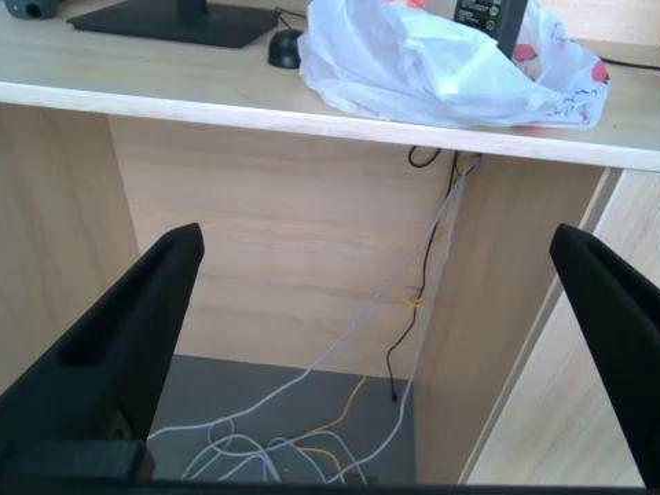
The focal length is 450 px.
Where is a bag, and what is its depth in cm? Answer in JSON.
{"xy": [398, 63], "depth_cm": 30.0}
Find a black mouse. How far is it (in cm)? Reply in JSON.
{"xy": [282, 47], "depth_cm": 49.5}
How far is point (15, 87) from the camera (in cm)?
41.1
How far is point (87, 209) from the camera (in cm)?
87.2
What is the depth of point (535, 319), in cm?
54.1
